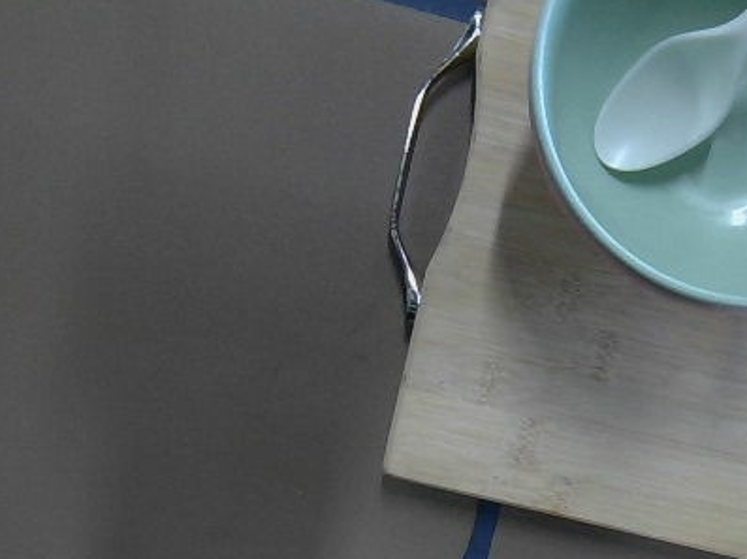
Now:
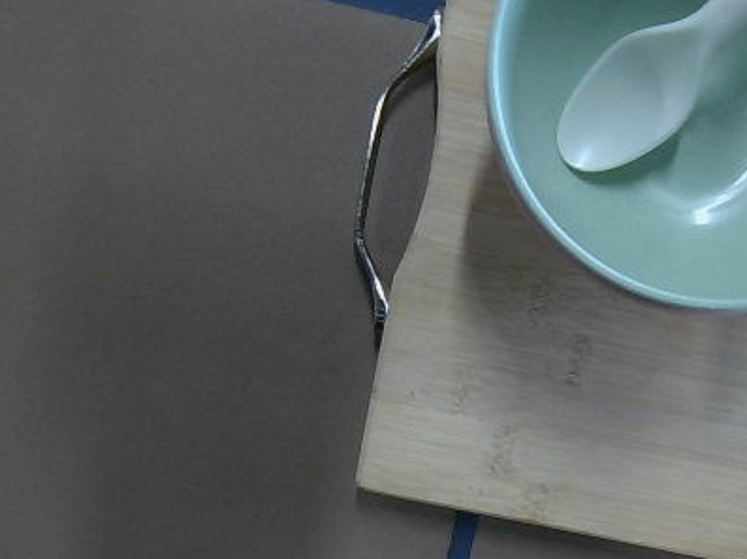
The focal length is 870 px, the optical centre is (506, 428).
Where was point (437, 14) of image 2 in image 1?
[478, 13]
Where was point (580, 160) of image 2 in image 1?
[615, 160]
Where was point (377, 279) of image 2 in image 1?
[410, 270]
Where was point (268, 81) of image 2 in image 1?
[310, 73]
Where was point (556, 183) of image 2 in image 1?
[591, 179]
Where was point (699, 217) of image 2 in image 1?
[729, 218]
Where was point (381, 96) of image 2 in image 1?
[420, 92]
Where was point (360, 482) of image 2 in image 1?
[387, 469]
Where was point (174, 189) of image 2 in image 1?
[214, 175]
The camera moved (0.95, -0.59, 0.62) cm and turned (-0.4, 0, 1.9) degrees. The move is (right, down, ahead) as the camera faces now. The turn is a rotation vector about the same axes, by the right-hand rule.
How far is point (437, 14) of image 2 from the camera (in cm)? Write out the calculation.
Match in image 1: (478, 13)
Lens distortion: small
With the camera's turn undone = (478, 13) rotated by (0.4, 0, -1.9) degrees = (464, 7)
Shift in x = 464 − 437 = 27 px
Pixels from centre = 464 − 506 = -42 px
Depth = (focal length × move right − pixels from centre × move ahead) / shift = (870 × 0.95 − (-42) × 0.62) / 27 = (826.5 − (-26.04)) / 27 = 852.54 / 27 = 31.6 cm
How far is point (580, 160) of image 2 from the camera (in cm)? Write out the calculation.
Match in image 1: (615, 160)
Lens distortion: small
With the camera's turn undone = (615, 160) rotated by (0.4, 0, -1.9) degrees = (606, 150)
Shift in x = 606 − 580 = 26 px
Pixels from centre = 606 − 506 = 100 px
Depth = (focal length × move right − pixels from centre × move ahead) / shift = (870 × 0.95 − 100 × 0.62) / 26 = (826.5 − 62) / 26 = 764.5 / 26 = 29.4 cm
